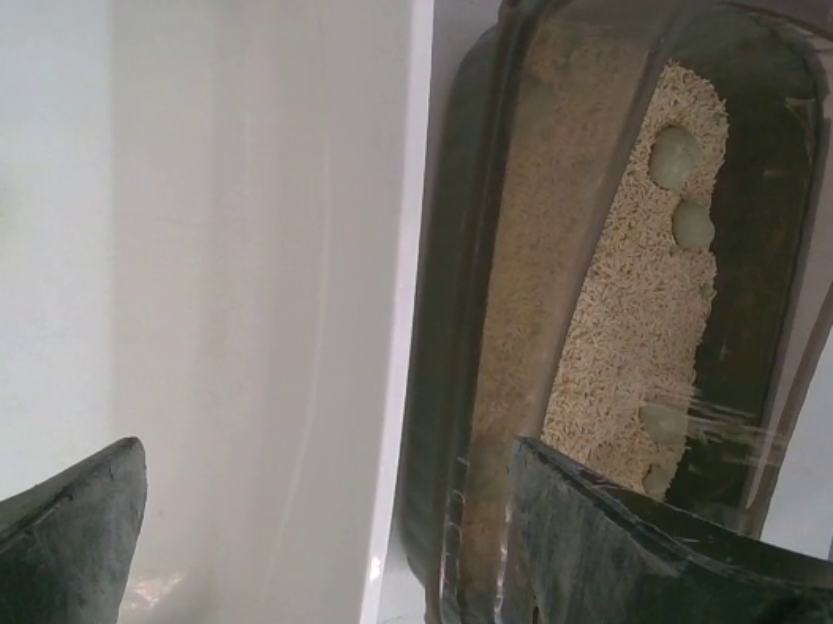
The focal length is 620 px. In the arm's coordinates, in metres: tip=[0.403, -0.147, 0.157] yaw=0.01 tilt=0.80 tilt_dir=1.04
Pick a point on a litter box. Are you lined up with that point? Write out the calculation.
Litter box: at (557, 59)
Spot straight below the gripper: (180, 361)
Error right in the image ≈ 0.134 m
Error up in the image ≈ 0.120 m
Image right, in the arm's axes = (cos(yaw), sin(yaw)) = (cos(0.01), sin(0.01)) = (1.000, 0.010)
Image up, in the arm's axes = (-sin(yaw), cos(yaw)) = (-0.010, 1.000)
Move = error right · image right + error up · image up = 0.134 · (1.000, 0.010) + 0.120 · (-0.010, 1.000) = (0.133, 0.121) m
New position = tip + move = (0.403, -0.147) + (0.133, 0.121) = (0.536, -0.026) m
Distance to move = √(0.133² + 0.121²) = 0.180 m
Lined up (within 0.02 m)? 0.180 ≥ 0.02, so no
